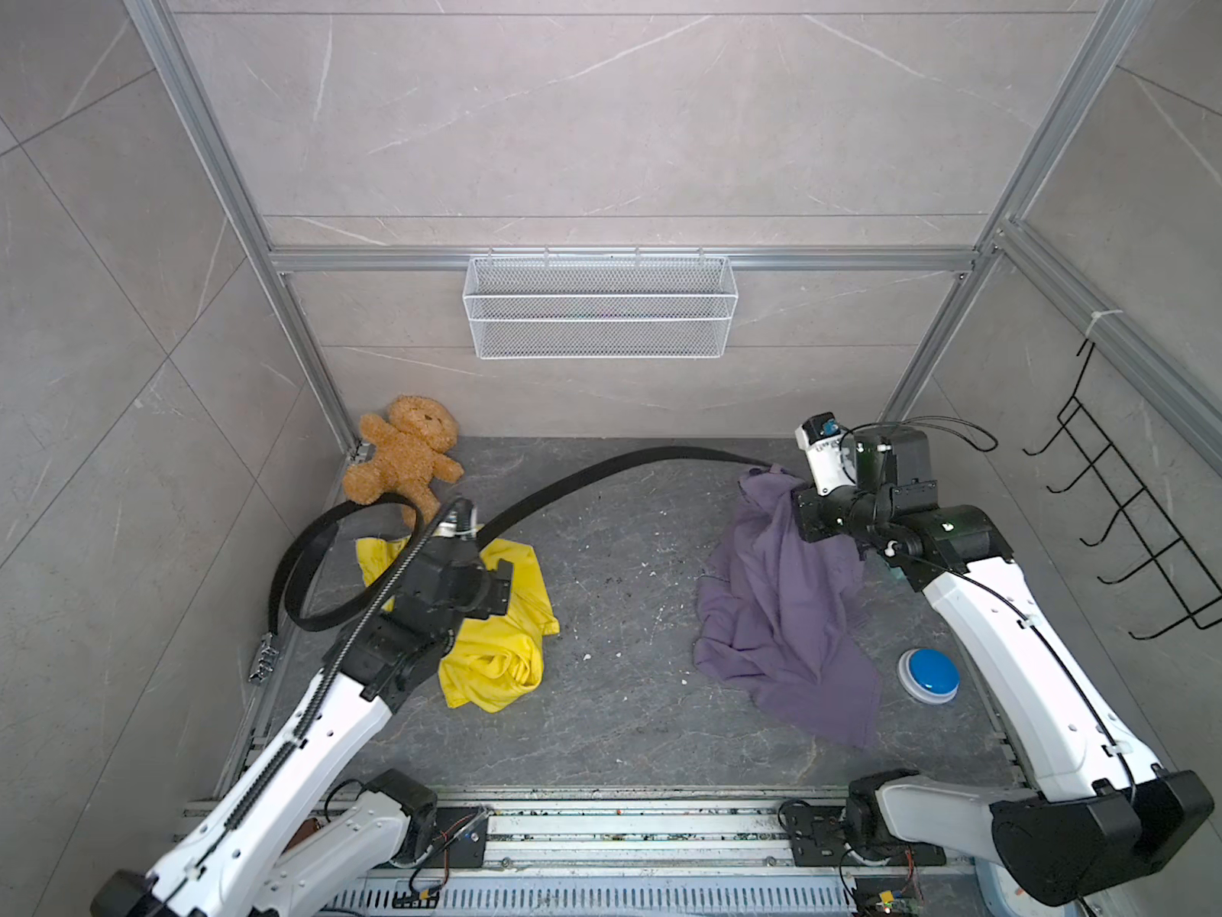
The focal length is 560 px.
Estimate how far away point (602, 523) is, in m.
1.09
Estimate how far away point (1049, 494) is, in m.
0.79
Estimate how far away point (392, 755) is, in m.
0.82
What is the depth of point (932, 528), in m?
0.50
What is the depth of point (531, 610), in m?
0.96
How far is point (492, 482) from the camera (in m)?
1.16
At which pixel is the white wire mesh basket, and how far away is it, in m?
(502, 307), 0.910 m
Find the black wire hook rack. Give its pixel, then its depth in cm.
(1205, 604), 58.9 cm
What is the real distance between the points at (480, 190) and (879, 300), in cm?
72.2
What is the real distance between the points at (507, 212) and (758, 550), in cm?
65.2
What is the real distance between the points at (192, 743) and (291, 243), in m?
0.78
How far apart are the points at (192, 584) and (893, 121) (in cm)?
120.1
